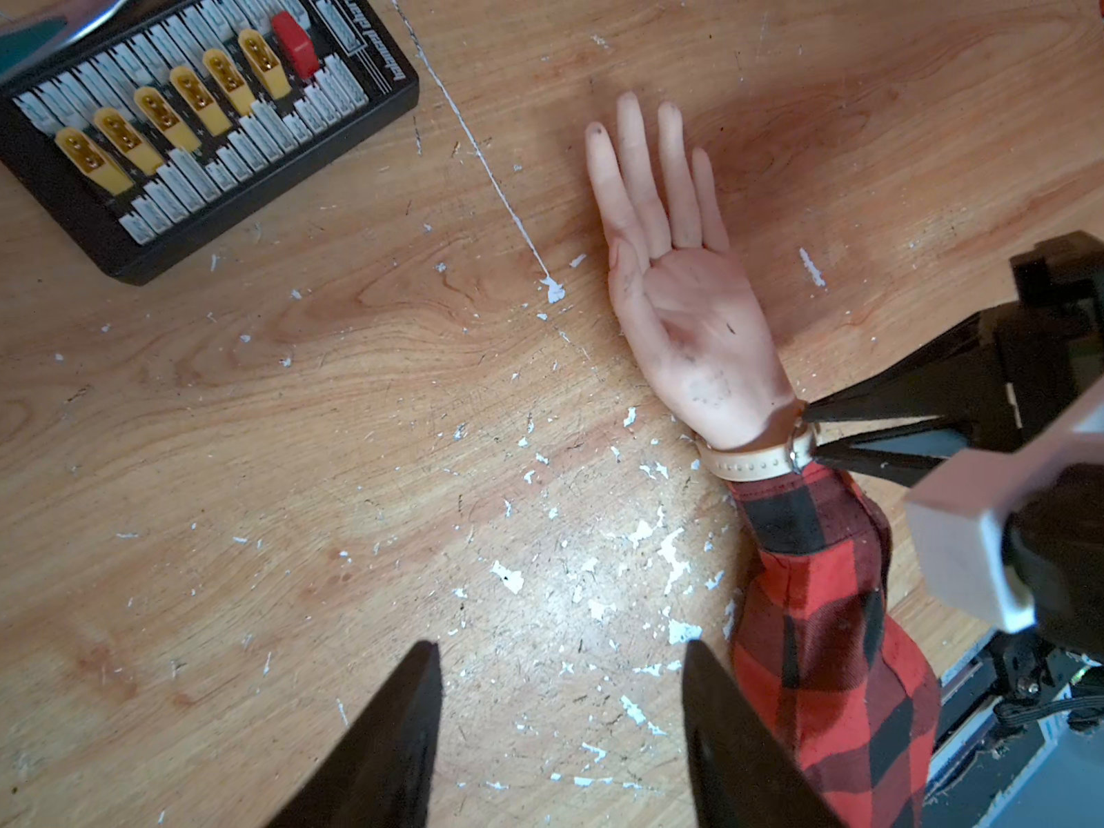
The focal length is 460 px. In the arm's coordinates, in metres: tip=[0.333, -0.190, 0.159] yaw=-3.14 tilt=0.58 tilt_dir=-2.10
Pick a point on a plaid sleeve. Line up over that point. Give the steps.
Plaid sleeve: at (833, 674)
Where the gripper would land: (467, 515)
Offset right in the image ≈ 0.174 m
Offset up in the image ≈ -0.076 m
Image right, in the arm's axes = (cos(yaw), sin(yaw)) = (cos(-3.14), sin(-3.14)) = (-1.000, -0.002)
Image up, in the arm's axes = (-sin(yaw), cos(yaw)) = (0.002, -1.000)
Move = offset right × image right + offset up × image up = 0.174 × (-1.000, -0.002) + (-0.076) × (0.002, -1.000) = (-0.174, 0.076) m
New position = tip + move = (0.333, -0.190) + (-0.174, 0.076) = (0.159, -0.114) m
Length of the move = √((-0.174)² + 0.076²) = 0.190 m
Lined up before moving (within 0.02 m)? 0.190 ≥ 0.02, so no
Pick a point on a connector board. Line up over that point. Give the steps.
Connector board: at (170, 122)
Where the gripper would land: (467, 515)
Offset right in the image ≈ -0.115 m
Offset up in the image ≈ 0.151 m
Image right, in the arm's axes = (cos(yaw), sin(yaw)) = (cos(-3.14), sin(-3.14)) = (-1.000, -0.002)
Image up, in the arm's axes = (-sin(yaw), cos(yaw)) = (0.002, -1.000)
Move = offset right × image right + offset up × image up = -0.115 × (-1.000, -0.002) + 0.151 × (0.002, -1.000) = (0.115, -0.151) m
New position = tip + move = (0.333, -0.190) + (0.115, -0.151) = (0.448, -0.341) m
Length of the move = √(0.115² + (-0.151)²) = 0.190 m
Lined up before moving (within 0.02 m)? 0.190 ≥ 0.02, so no
